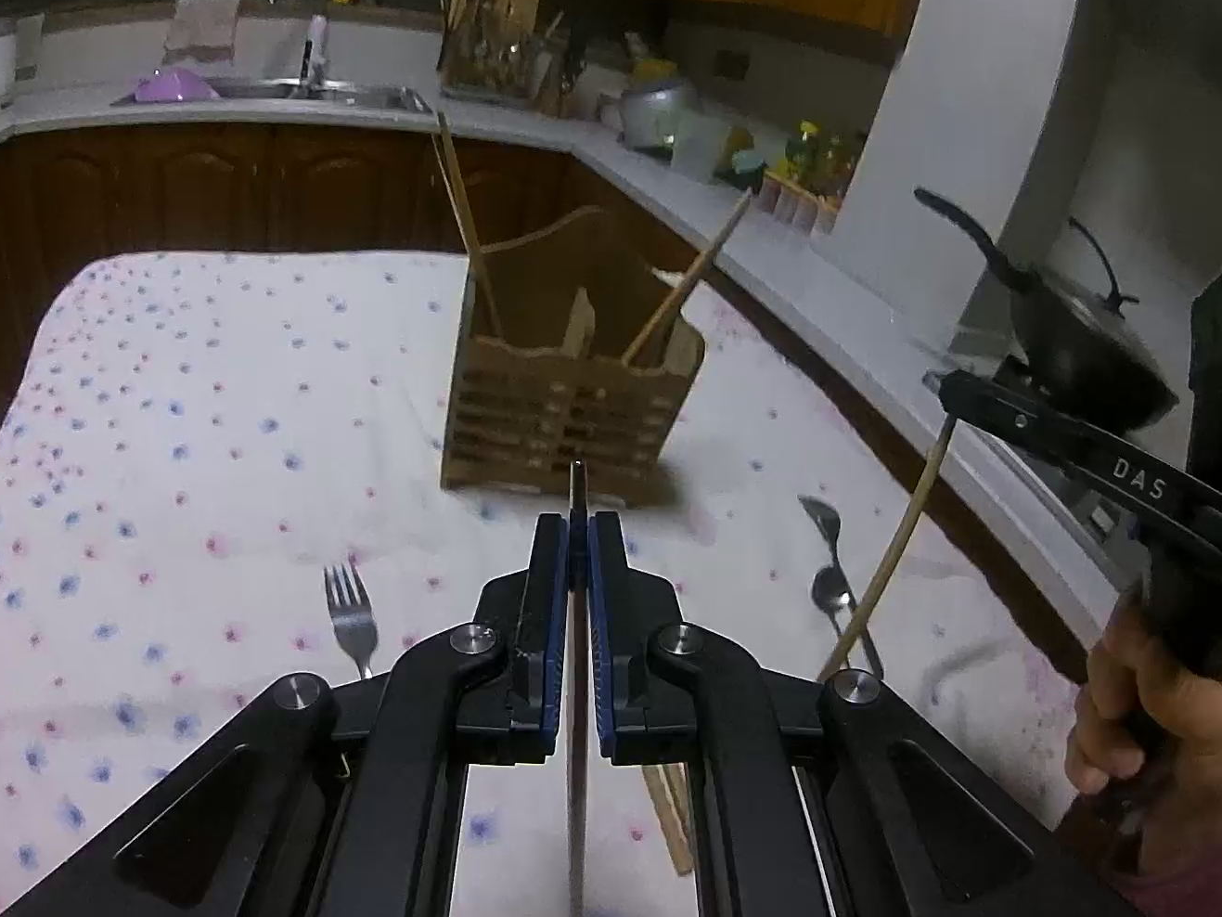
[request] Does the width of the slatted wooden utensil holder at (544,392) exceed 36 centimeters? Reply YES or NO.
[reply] NO
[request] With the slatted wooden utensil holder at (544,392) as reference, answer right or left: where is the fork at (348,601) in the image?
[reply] left
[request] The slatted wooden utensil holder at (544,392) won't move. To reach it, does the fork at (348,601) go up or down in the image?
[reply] up
